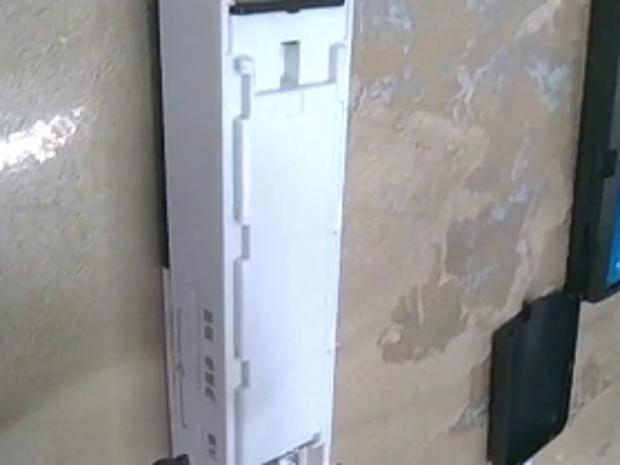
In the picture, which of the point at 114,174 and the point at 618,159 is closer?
the point at 114,174

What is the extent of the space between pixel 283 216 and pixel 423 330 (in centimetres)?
9.3

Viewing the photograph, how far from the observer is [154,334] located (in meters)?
0.173

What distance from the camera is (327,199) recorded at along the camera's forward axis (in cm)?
16.3

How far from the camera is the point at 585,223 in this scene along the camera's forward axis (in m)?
0.273

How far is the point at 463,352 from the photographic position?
256mm

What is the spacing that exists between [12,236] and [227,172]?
3.8cm

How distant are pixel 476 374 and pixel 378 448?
0.044 meters

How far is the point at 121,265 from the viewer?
0.163 meters

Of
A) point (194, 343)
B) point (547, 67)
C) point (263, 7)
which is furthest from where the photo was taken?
point (547, 67)

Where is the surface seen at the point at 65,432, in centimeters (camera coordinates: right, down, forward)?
(-4.8, 3.9, 16.5)

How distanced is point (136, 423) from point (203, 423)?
16 millimetres

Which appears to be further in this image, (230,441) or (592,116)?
(592,116)

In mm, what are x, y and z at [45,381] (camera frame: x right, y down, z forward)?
(-49, 28, 158)

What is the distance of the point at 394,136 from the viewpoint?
206mm

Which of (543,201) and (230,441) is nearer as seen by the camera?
(230,441)

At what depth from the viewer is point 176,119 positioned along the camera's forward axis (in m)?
0.152

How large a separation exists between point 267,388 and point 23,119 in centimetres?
6.6

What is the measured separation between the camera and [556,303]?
0.278 meters

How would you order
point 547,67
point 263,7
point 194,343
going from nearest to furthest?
point 263,7 → point 194,343 → point 547,67

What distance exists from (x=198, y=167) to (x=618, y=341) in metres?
0.234

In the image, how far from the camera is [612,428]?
357 millimetres

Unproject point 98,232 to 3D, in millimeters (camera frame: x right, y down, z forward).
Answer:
(-38, 0, 158)
